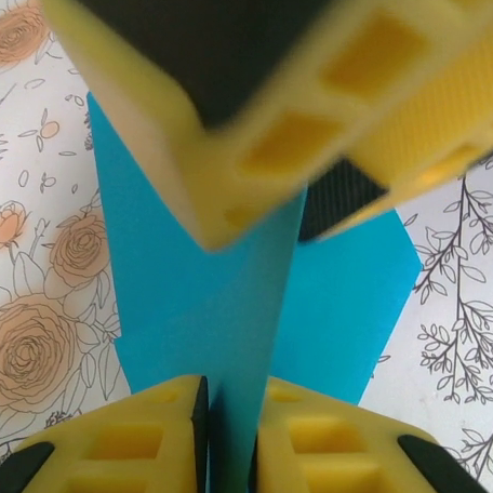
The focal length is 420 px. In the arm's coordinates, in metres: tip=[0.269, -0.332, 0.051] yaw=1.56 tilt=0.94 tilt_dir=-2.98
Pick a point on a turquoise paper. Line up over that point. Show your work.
Turquoise paper: at (181, 293)
Where the gripper would land: (252, 406)
Error right in the image ≈ -0.017 m
Error up in the image ≈ 0.032 m
Image right, in the arm's axes = (cos(yaw), sin(yaw)) = (cos(1.56), sin(1.56)) = (0.011, 1.000)
Image up, in the arm's axes = (-sin(yaw), cos(yaw)) = (-1.000, 0.011)
Move = error right · image right + error up · image up = -0.017 · (0.011, 1.000) + 0.032 · (-1.000, 0.011) = (-0.032, -0.017) m
Goal = tip + move = (0.269, -0.332) + (-0.032, -0.017) = (0.237, -0.349) m
Length of the move = √((-0.032)² + (-0.017)²) = 0.036 m
Lined up before the move (within 0.02 m)? 0.036 ≥ 0.02, so no
